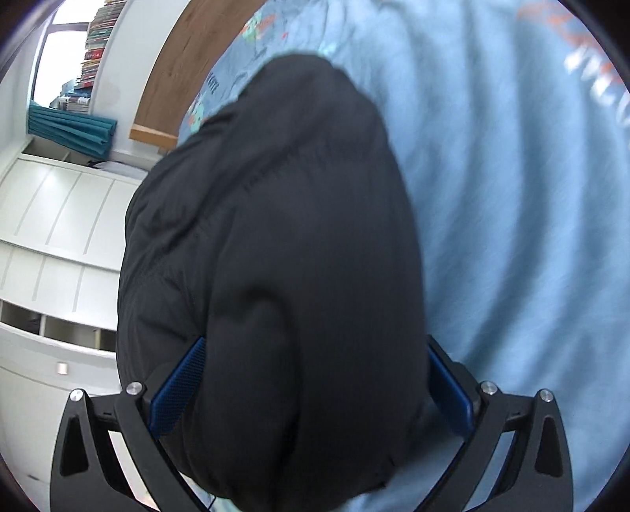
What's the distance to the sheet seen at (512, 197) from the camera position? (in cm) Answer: 7.1cm
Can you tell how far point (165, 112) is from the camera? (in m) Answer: 1.112m
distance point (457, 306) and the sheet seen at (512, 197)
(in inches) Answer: 2.1in
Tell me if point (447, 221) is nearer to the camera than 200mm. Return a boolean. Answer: true
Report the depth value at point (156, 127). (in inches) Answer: 46.8in
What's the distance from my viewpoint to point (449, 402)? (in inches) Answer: 2.6in
